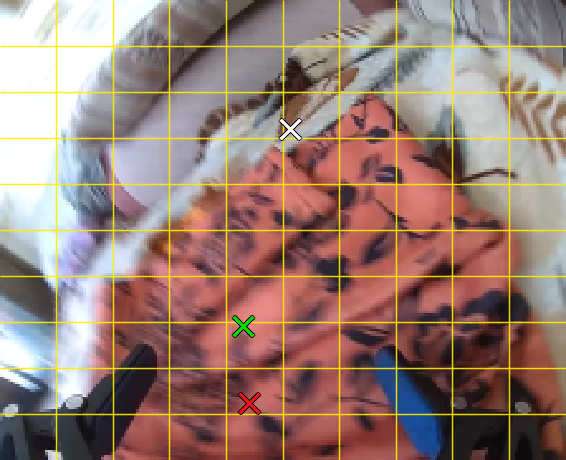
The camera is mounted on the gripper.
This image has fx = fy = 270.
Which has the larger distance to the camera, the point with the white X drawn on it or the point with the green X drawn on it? the point with the white X drawn on it
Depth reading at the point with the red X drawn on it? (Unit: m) around 0.119 meters
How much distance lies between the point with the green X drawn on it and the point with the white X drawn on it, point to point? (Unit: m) around 0.225 meters
